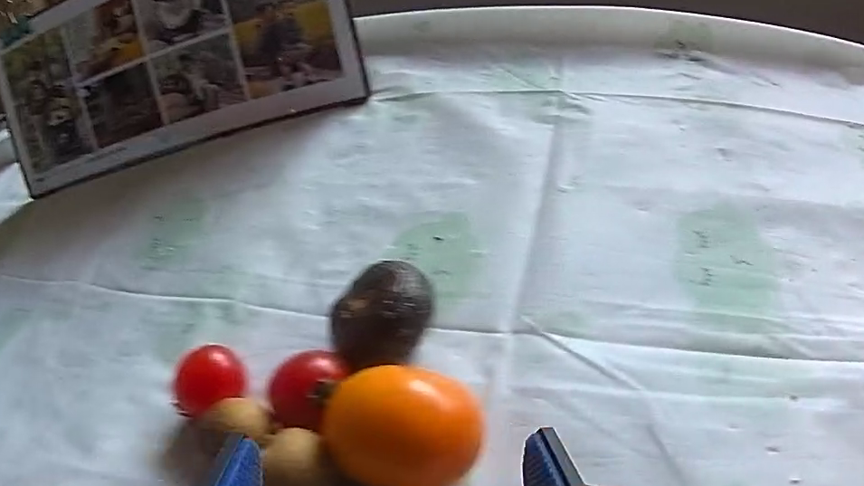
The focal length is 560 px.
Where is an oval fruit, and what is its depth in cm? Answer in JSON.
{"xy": [404, 430], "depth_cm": 14.0}
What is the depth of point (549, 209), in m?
0.237
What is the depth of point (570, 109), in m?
0.295
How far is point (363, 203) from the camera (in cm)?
27.0
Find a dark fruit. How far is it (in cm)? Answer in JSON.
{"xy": [384, 311], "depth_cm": 17.8}
